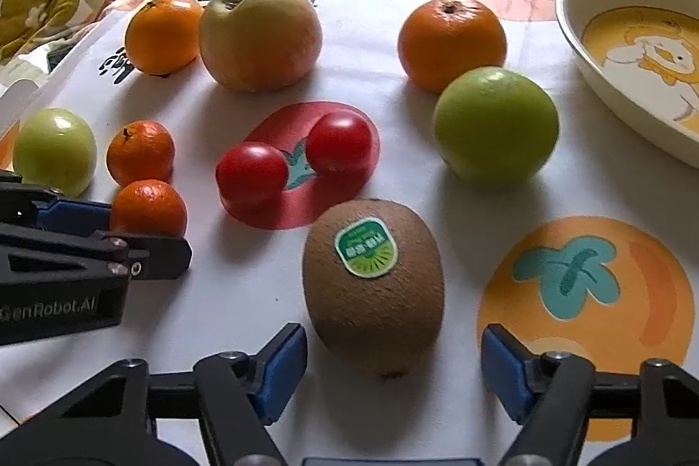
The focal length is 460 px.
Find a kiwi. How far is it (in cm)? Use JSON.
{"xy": [374, 293], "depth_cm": 14.5}
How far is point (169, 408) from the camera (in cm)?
8.1
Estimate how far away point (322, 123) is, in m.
0.211
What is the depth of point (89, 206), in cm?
17.8
